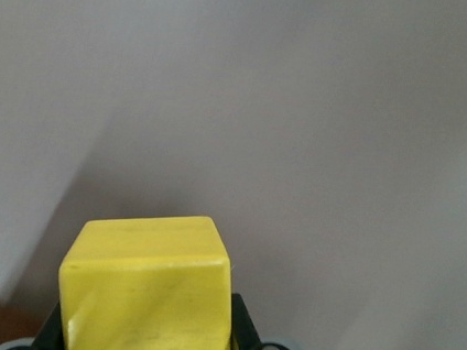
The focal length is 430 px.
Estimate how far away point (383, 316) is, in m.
0.493
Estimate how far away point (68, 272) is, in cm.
12.1
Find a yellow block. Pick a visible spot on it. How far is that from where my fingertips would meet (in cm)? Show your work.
Where the fingertips would meet: pixel (151, 313), depth: about 16.4 cm
Yellow block: pixel (147, 282), depth: about 12.2 cm
Ahead = object depth - fingertip depth = 12.2 - 16.4 = -4.2 cm
Right of the fingertips: about 0.1 cm
Down from the fingertips: about -2.4 cm
Straight-line distance = sqrt(ahead^2 + right^2 + down^2) = sqrt((-4.2)^2 + 0.1^2 + (-2.4)^2) = 4.8 cm
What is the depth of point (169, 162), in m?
0.435
